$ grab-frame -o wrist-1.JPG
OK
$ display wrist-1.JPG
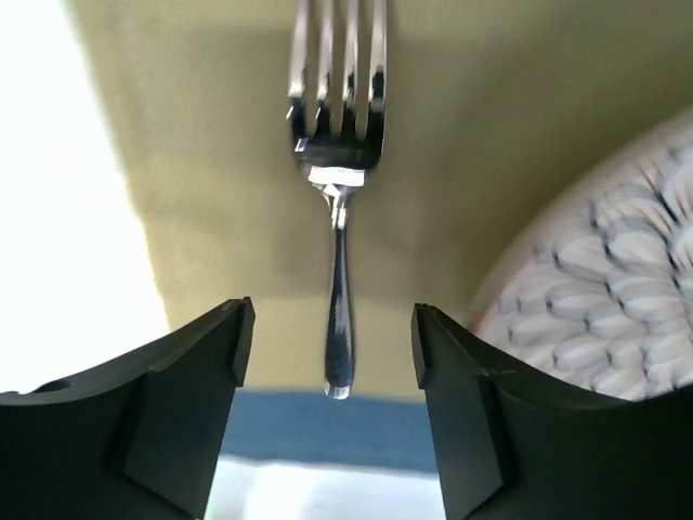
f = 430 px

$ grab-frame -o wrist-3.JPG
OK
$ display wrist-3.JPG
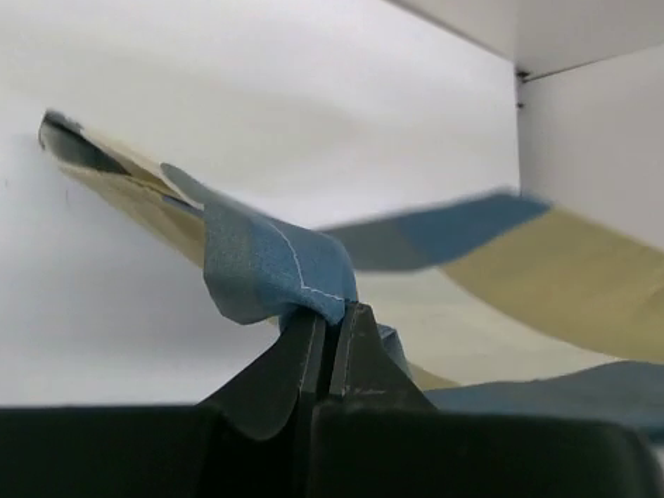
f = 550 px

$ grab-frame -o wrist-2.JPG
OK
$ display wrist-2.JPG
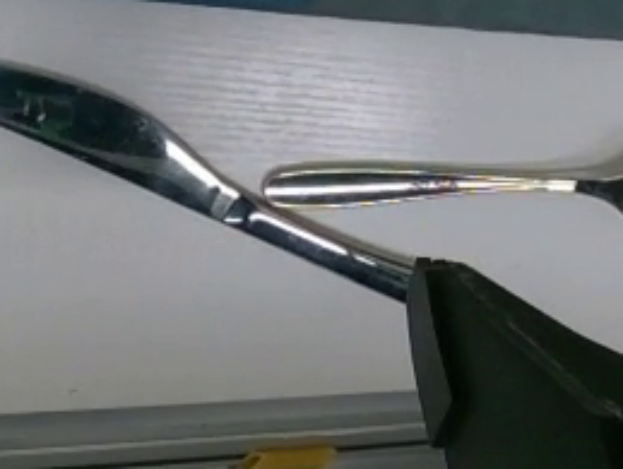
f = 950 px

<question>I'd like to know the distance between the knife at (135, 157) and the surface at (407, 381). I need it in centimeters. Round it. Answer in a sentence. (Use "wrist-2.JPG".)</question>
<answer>The distance of the knife at (135, 157) from the surface at (407, 381) is about 16 cm.</answer>
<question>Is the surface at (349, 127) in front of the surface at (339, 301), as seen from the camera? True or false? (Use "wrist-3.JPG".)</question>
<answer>False</answer>
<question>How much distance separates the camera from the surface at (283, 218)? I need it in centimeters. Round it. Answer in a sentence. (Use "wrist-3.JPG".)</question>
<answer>The photo places the surface at (283, 218) at a depth of 62 cm.</answer>
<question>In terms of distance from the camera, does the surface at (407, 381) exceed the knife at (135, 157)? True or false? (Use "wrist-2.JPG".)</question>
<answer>True</answer>
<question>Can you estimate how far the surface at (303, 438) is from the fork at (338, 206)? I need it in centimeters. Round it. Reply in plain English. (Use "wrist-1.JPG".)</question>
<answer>Straight-line distance, the fork at (338, 206) to the surface at (303, 438): 17 cm.</answer>
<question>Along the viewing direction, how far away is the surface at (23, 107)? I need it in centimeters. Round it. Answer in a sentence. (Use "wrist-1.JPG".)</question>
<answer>The photo places the surface at (23, 107) at a depth of 14 cm.</answer>
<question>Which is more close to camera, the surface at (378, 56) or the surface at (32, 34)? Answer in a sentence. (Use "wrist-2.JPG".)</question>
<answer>Weighing the surface at (378, 56) against the surface at (32, 34) for camera distance, the nearer is the surface at (32, 34).</answer>
